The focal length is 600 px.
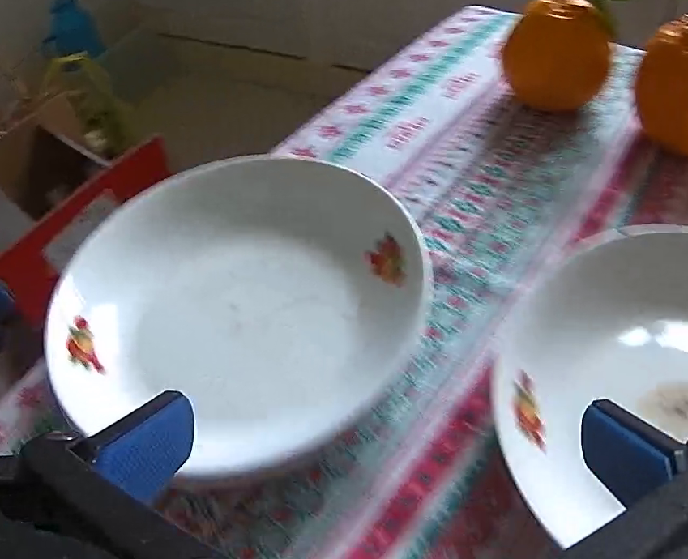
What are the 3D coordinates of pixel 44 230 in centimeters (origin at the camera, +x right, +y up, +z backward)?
(-40.5, 6.3, -74.2)

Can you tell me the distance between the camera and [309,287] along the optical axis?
31.6 centimetres

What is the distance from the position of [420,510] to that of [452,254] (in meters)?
0.143

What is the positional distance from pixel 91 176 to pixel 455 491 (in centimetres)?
94.5

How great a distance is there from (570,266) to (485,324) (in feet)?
0.166

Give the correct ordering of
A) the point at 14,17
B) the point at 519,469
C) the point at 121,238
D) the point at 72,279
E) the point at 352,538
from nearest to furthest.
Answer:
the point at 519,469, the point at 352,538, the point at 72,279, the point at 121,238, the point at 14,17

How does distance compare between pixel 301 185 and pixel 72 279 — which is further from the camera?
pixel 301 185

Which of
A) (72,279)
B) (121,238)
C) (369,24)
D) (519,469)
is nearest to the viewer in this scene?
(519,469)

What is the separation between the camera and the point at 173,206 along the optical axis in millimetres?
328

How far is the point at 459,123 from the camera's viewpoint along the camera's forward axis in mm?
400

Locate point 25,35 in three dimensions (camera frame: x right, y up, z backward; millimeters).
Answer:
(-940, 696, -1477)

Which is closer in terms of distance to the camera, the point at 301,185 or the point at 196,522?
the point at 196,522

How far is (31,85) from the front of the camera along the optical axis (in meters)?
1.189

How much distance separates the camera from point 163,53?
5.539 ft

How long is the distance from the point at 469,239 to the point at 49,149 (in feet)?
3.020

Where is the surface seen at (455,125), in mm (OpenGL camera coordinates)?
(76, 106, -398)

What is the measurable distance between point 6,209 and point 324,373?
76.7 cm

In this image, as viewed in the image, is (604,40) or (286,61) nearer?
(604,40)

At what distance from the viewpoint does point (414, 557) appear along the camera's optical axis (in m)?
0.217

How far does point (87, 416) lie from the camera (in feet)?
0.793

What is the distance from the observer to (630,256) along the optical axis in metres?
0.266

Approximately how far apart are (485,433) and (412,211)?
0.145m

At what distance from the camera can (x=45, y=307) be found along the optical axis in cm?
79.4
